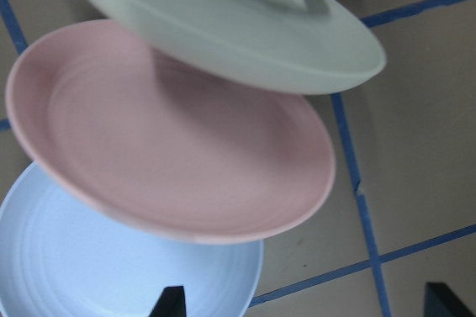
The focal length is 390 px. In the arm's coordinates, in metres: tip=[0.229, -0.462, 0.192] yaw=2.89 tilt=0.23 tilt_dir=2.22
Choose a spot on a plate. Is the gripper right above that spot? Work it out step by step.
Plate: at (85, 277)
Spot straight below the gripper: (275, 234)
Gap right in the picture ~ -0.133 m
Gap up in the picture ~ -0.071 m
Picture right, in the arm's axes = (cos(yaw), sin(yaw)) = (cos(2.89), sin(2.89)) = (-0.969, 0.249)
Picture up, in the arm's axes = (-sin(yaw), cos(yaw)) = (-0.249, -0.969)
Move = gap right * picture right + gap up * picture up = -0.133 * (-0.969, 0.249) + (-0.071) * (-0.249, -0.969) = (0.147, 0.036) m
Goal = tip + move = (0.229, -0.462) + (0.147, 0.036) = (0.376, -0.426) m
Length of the move = sqrt(0.147**2 + 0.036**2) = 0.151 m
Lined up (within 0.02 m)? 0.151 >= 0.02, so no
